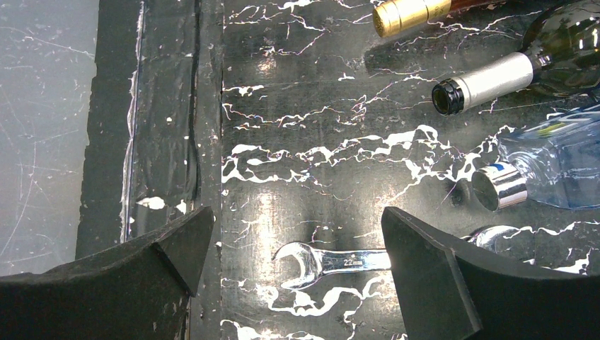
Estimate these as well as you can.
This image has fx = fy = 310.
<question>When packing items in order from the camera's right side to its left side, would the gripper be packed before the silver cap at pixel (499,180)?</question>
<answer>no</answer>
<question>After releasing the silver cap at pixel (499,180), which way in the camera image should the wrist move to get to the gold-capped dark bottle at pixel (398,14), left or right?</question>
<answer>left</answer>
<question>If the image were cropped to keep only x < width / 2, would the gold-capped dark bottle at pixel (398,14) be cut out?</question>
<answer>yes</answer>
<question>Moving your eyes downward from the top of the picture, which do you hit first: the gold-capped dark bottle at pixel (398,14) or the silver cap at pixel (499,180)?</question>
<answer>the gold-capped dark bottle</answer>
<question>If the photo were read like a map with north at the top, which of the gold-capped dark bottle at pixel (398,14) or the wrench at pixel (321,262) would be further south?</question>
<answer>the wrench</answer>
